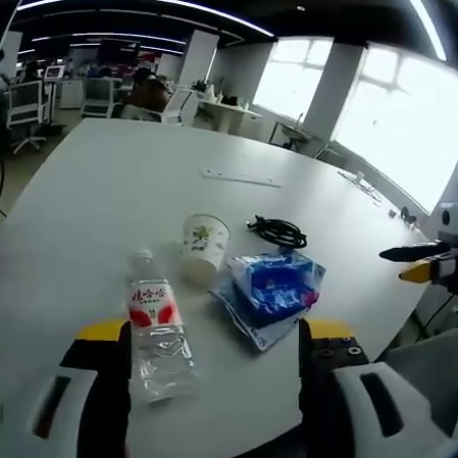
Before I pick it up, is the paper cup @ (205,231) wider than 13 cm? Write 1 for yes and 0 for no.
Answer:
0
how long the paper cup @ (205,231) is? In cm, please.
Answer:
approx. 10.0 cm
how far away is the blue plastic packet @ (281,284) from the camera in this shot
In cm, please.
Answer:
approx. 30.2 cm
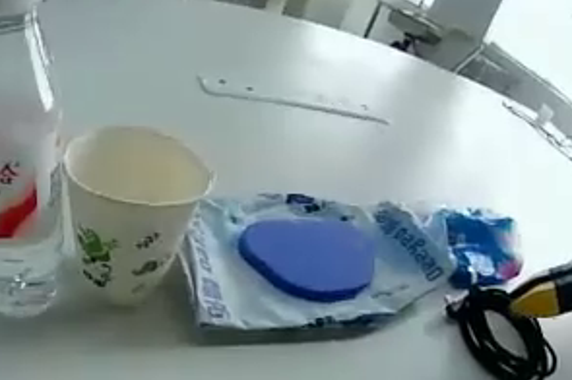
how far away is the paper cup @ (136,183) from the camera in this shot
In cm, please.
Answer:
approx. 21.4 cm
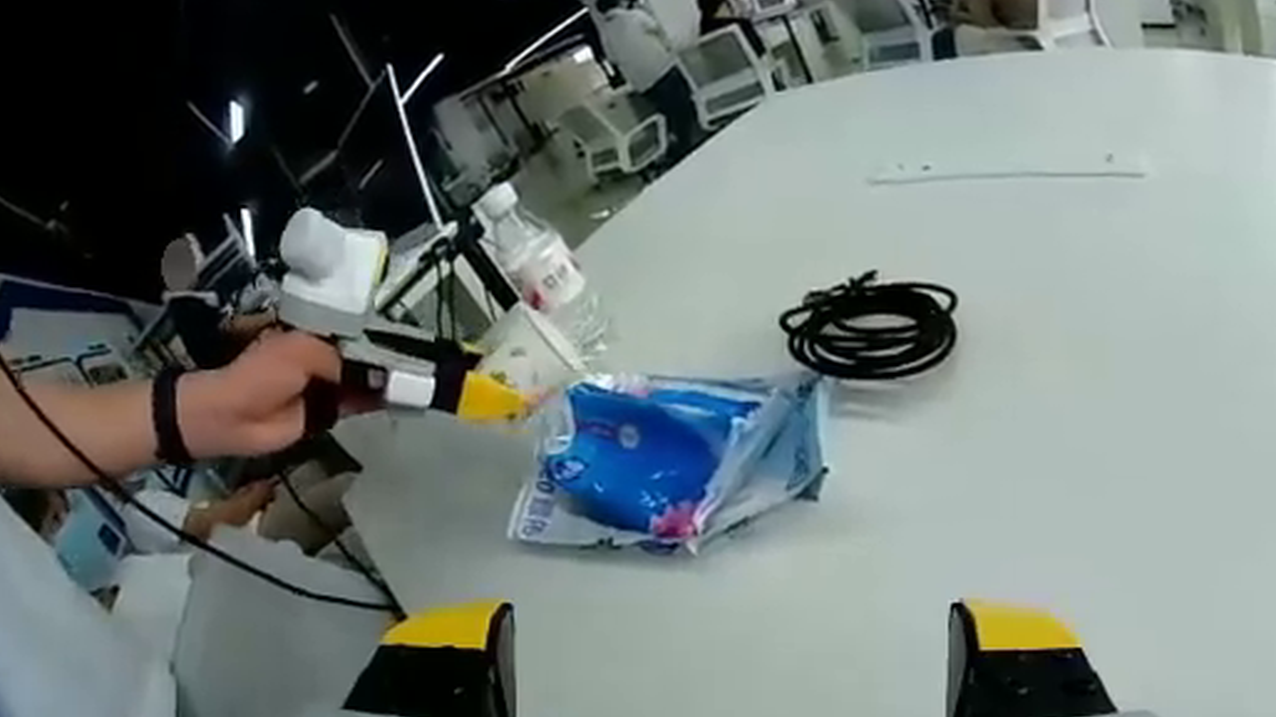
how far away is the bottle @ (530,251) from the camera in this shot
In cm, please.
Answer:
approx. 40.7 cm
